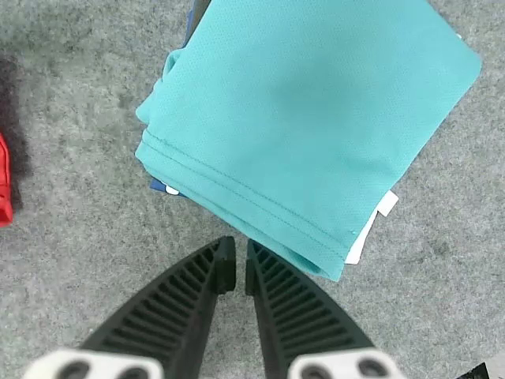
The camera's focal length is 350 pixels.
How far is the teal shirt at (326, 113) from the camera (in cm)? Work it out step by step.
Real size ~ 14.0 cm
Endpoints: (198, 25), (406, 169)
Size in the image = sqrt((406 - 198)**2 + (169 - 25)**2) = 253 px
Distance = focal length * real size / size in the image = 350 * 14.0 / 253 = 19.4 cm
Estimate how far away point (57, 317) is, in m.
0.269
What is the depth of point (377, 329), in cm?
29.3
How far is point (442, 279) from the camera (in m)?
0.296
